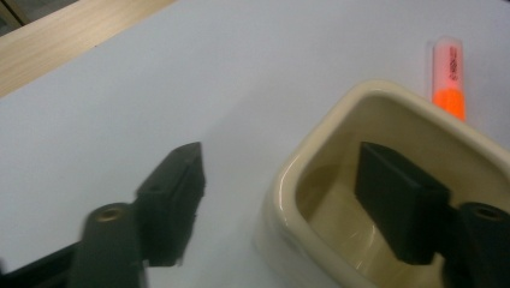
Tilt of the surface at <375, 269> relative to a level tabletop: 7 degrees
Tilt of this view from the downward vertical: 27 degrees
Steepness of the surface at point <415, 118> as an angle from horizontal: 89 degrees
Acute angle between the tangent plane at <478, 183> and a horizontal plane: 90 degrees
